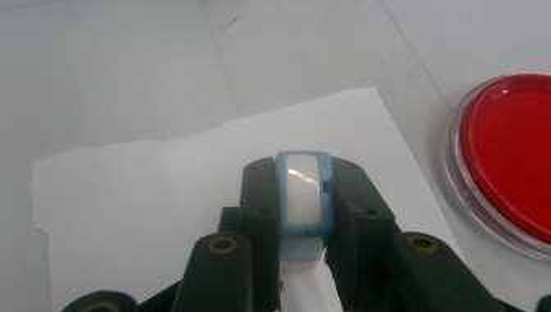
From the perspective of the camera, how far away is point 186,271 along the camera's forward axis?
62 mm

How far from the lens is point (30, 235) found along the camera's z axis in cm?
12.6

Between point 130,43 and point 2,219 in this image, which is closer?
point 2,219

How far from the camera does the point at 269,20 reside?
0.18m

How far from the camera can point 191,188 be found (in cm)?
13.8

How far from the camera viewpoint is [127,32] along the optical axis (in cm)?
17.3

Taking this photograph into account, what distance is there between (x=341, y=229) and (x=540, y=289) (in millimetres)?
100

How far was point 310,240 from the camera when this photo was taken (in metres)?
0.09

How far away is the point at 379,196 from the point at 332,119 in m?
0.08

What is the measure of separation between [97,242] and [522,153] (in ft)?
0.54

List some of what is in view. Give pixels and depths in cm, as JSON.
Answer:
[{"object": "dish", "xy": [540, 165], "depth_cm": 13.8}, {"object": "paper", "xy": [158, 211], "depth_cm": 13.3}]

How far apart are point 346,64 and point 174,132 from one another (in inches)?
3.40

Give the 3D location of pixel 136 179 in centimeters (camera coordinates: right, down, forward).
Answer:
(-5.4, 0.9, 13.8)

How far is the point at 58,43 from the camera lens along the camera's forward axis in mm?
167

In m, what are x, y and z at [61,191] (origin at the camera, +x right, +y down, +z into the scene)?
(-0.082, 0.014, 0.134)

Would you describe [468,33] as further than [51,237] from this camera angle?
Yes

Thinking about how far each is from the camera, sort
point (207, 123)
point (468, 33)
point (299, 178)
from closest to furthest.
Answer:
point (299, 178), point (207, 123), point (468, 33)

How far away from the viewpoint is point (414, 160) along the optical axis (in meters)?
0.15
